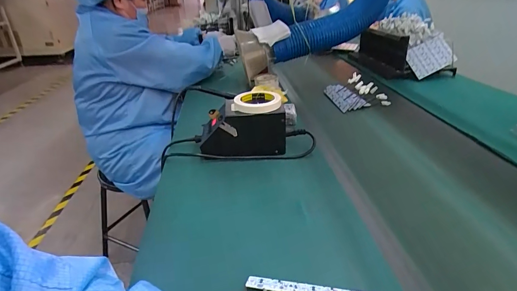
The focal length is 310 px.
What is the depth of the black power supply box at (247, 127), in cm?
67.5
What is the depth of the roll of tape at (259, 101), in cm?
66.8
